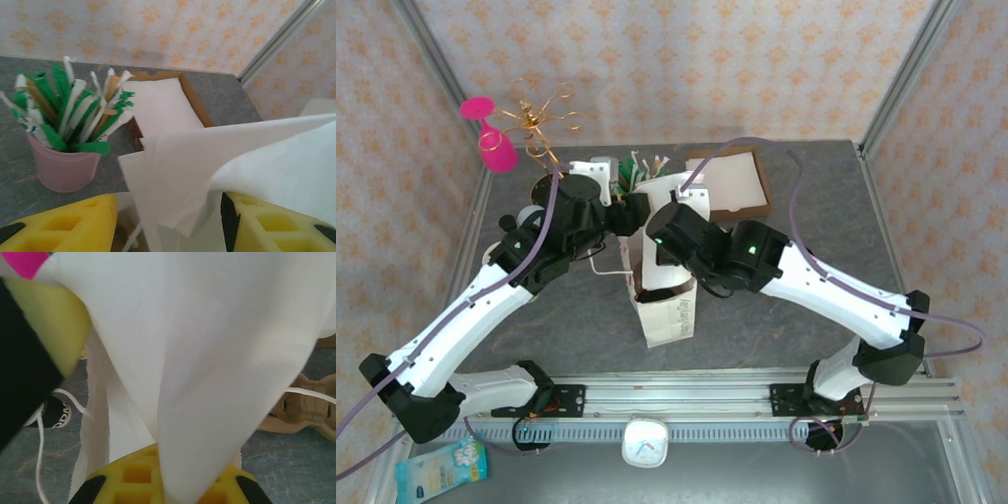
the spot at column 247, row 34 or the spot at column 147, row 115 nearer to camera
the spot at column 147, row 115
How far from the camera would you say the brown tray seen at column 197, row 102 is, in inches?
about 23.4 in
which is nearer, the spot at column 180, row 50 or the spot at column 71, row 52
the spot at column 71, row 52
Compare the depth of the spot at column 45, row 195 and the spot at column 80, row 224. Which is farther?
the spot at column 45, row 195
What is the depth value of the spot at column 67, row 157, in inches?
about 10.6 in
